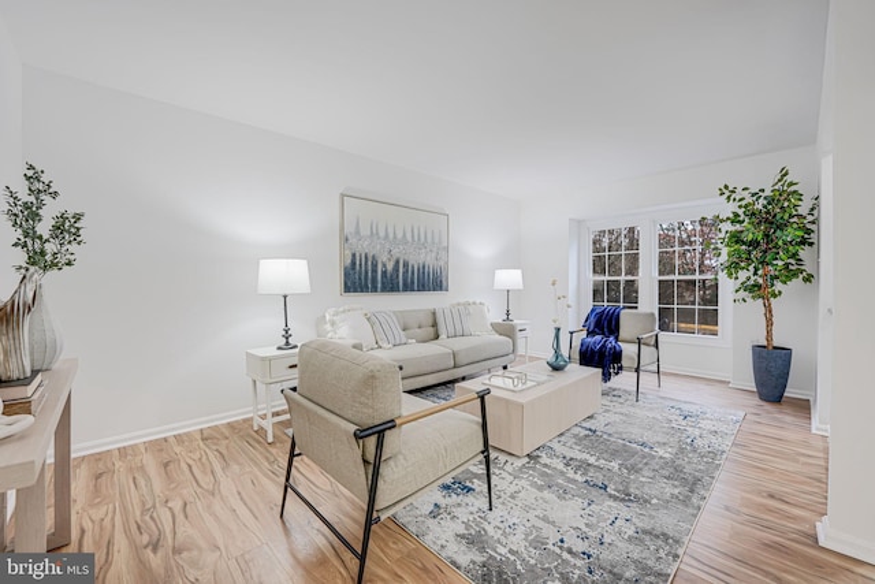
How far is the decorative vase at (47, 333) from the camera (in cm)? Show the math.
Edge pixels: (42, 284), (47, 370)
Actual size ≈ 30.2 cm
Apparent size = sqrt((47 - 42)^2 + (370 - 284)^2) = 86 px
Focal length ≈ 390 px
Depth = focal length * actual size / apparent size = 390 * 30.2 / 86 = 137.0 cm
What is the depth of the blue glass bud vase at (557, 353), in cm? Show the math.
Edge pixels: (560, 327), (551, 370)
Actual size ≈ 37.2 cm
Apparent size = sqrt((560 - 551)^2 + (370 - 327)^2) = 44 px
Depth = focal length * actual size / apparent size = 390 * 37.2 / 44 = 329.7 cm
